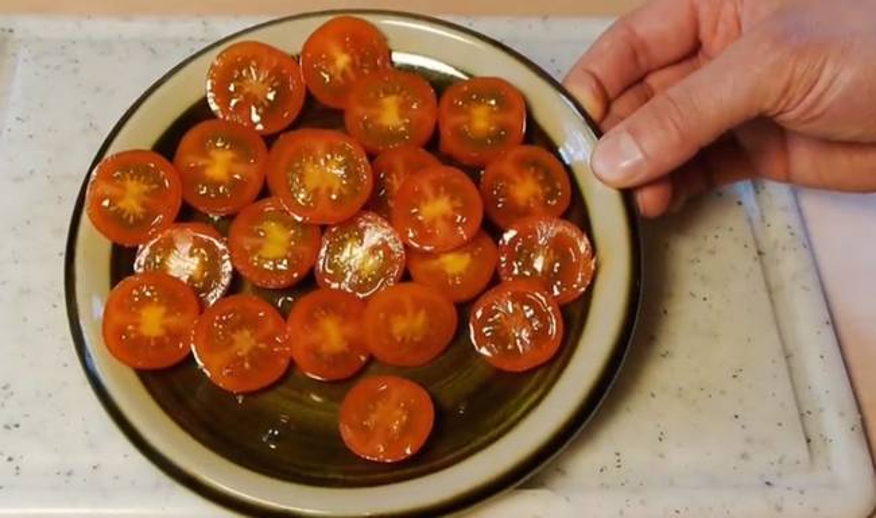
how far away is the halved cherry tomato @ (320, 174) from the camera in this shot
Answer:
About 42.4 centimeters.
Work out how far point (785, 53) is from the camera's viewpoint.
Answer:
Roughly 40.4 centimeters.
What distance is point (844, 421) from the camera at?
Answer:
42.2 centimeters or so.
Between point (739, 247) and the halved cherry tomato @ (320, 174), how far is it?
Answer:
Estimated: 13.3 centimeters.
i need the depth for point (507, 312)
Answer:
Roughly 40.9 centimeters.
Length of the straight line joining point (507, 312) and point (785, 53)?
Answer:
My estimate is 10.5 centimeters.
